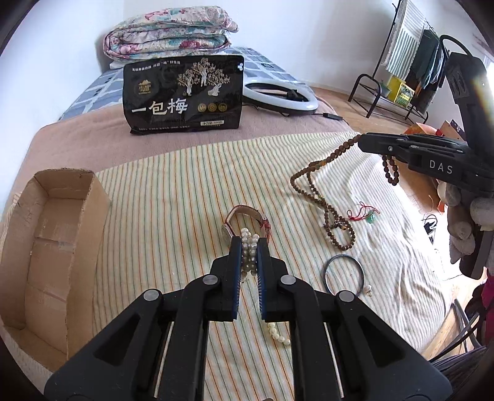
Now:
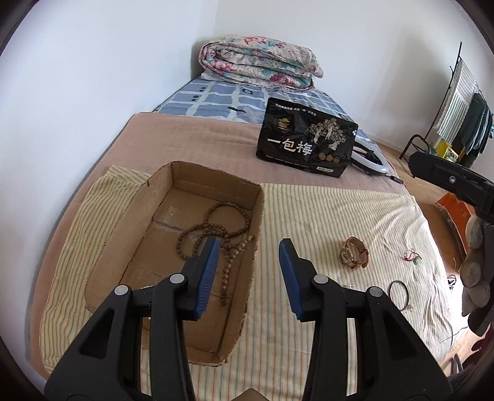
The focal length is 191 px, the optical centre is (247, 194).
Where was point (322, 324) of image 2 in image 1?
on the gripper
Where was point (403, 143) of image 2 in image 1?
[350, 85]
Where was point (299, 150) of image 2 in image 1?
[172, 110]
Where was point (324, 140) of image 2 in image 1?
[200, 88]
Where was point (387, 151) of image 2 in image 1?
[333, 95]
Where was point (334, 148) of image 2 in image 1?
[216, 93]
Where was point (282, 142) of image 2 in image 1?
[148, 108]
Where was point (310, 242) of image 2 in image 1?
[174, 225]
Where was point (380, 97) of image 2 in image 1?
[316, 42]
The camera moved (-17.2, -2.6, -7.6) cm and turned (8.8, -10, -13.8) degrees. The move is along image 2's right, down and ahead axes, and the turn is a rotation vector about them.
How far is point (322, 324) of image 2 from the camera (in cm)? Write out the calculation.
Same point in image 1: it moves with the camera, so can't triangulate
Depth ≈ 5.0 cm
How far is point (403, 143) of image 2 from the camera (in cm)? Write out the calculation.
Same point in image 1: (350, 85)
Lens distortion: too large to triangulate
Depth ≈ 166.1 cm
